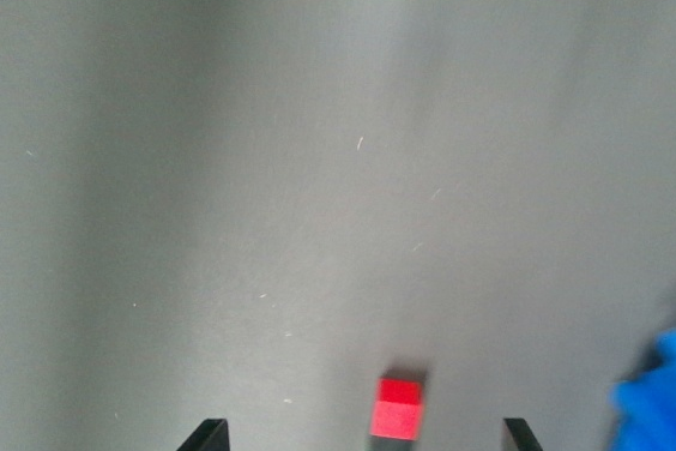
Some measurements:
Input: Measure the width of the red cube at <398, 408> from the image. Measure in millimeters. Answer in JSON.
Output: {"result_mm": 40}
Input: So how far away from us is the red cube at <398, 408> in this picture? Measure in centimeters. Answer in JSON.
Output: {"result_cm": 38.8}
